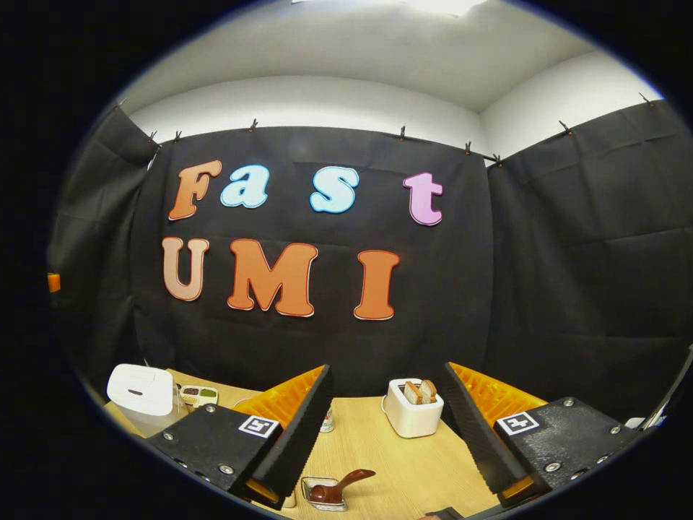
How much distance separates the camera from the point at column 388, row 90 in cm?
128.7 cm
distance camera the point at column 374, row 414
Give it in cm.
62.8 cm
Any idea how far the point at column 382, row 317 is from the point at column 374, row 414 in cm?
44.1 cm
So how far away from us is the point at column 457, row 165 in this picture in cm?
102.1 cm
